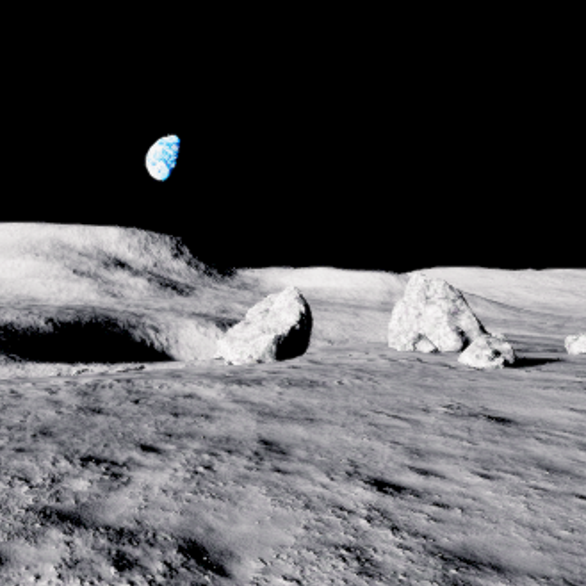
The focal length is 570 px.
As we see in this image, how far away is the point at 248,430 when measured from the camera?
11.4 m

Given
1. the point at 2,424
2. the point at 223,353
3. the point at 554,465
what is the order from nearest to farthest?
the point at 554,465
the point at 2,424
the point at 223,353

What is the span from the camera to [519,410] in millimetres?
14459

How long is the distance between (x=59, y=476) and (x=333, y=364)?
61.1ft

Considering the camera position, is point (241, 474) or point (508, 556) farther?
point (241, 474)

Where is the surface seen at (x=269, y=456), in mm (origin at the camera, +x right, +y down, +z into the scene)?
(-453, 2429, 9424)

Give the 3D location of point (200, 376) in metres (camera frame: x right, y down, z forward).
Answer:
(-3.78, 3.12, 22.86)

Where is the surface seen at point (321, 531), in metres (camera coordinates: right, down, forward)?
(0.21, 2.38, 6.54)

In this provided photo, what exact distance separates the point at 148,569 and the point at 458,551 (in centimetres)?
295

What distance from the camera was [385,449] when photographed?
10289 millimetres

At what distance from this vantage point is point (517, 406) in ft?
48.8

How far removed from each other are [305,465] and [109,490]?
2885 millimetres

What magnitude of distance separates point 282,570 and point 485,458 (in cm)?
529

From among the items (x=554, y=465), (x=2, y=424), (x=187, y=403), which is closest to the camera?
(x=554, y=465)

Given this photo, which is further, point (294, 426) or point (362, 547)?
point (294, 426)

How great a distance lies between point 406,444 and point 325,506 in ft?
12.4

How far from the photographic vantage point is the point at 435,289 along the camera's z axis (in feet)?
146

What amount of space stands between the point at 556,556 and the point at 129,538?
411cm

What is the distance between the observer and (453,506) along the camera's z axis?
7572 mm

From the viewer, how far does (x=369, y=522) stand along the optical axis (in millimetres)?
6885

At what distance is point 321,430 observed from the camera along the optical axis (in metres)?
11.7

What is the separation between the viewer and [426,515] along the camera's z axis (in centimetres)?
722

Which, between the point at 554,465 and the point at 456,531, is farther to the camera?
the point at 554,465
